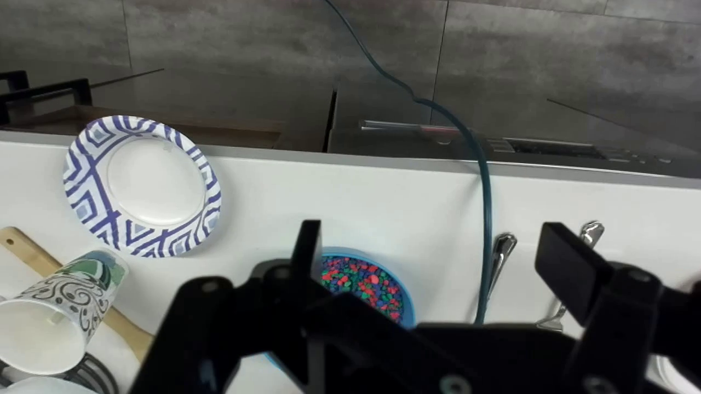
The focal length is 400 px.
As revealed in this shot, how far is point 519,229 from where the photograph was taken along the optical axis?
0.468 m

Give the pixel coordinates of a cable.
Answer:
(487,219)

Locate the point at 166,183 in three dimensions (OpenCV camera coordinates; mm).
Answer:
(-202, -17, 433)

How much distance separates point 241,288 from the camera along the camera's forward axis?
116 millimetres

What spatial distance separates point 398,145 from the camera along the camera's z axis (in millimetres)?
505

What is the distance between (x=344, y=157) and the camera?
1.482ft

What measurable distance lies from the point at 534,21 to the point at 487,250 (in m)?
0.994

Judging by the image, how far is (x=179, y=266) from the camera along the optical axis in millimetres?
478

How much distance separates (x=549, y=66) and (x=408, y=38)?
43.6 cm

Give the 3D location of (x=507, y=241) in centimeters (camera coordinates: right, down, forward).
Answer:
(17.9, 5.0, 46.7)

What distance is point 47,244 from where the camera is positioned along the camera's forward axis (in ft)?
1.520

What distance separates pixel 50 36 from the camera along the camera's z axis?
46.46 inches

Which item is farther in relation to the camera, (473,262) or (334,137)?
(334,137)

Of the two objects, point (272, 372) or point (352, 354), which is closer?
point (352, 354)

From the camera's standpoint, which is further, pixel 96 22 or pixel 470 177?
pixel 96 22

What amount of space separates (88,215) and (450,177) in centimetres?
38.3

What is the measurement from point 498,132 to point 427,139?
0.419ft

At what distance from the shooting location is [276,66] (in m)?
1.207
